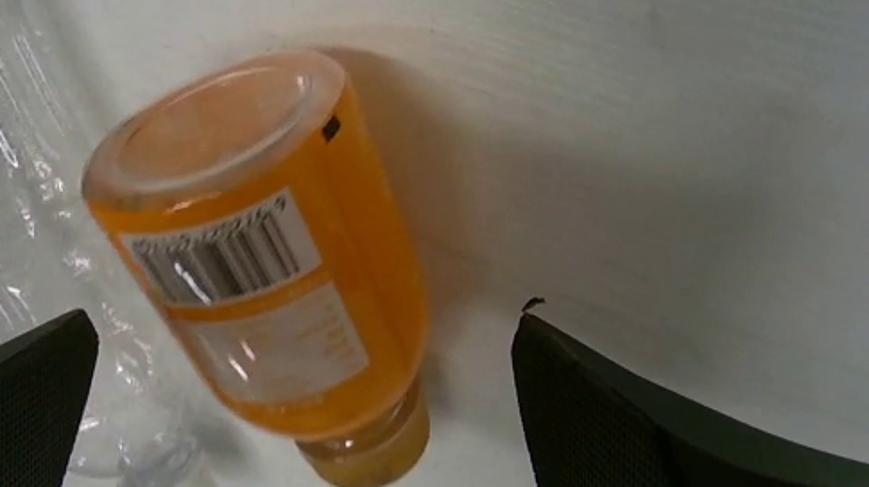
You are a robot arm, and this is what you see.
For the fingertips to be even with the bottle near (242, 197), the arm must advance 1 cm.
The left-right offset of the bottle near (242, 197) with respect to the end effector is 1 cm left.
